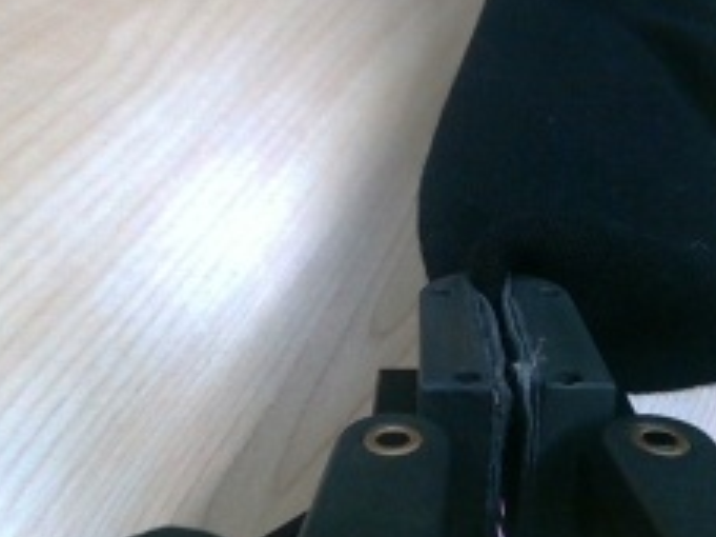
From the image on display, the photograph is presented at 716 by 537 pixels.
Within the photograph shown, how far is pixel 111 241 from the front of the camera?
202mm

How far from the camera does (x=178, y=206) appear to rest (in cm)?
21.1

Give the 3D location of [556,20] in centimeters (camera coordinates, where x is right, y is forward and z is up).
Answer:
(6.5, 22.3, 8.1)

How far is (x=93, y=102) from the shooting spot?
0.23 meters

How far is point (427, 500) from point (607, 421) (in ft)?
0.09

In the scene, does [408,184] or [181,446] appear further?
[408,184]

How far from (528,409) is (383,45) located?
0.21 metres

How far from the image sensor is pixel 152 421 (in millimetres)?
175

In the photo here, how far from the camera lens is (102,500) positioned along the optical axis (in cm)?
16.4

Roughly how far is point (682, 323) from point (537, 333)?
0.08 metres

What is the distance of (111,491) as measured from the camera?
0.541 ft

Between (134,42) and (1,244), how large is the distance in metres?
0.09

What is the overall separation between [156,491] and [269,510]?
27 mm

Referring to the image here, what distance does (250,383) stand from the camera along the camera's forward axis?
0.18m

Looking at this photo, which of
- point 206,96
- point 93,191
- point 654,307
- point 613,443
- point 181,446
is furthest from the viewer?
point 206,96

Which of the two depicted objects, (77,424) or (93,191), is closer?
(77,424)

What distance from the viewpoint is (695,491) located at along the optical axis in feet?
0.20

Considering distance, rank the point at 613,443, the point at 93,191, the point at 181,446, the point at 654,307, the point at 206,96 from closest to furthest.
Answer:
the point at 613,443 < the point at 654,307 < the point at 181,446 < the point at 93,191 < the point at 206,96

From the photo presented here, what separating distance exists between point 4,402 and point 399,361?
0.10 metres

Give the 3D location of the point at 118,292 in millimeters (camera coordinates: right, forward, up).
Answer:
(-65, 193, -7)

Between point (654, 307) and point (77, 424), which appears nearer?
point (654, 307)

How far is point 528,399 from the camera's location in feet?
0.26

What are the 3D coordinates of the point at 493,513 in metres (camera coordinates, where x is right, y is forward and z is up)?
(0.016, 0.080, -0.030)
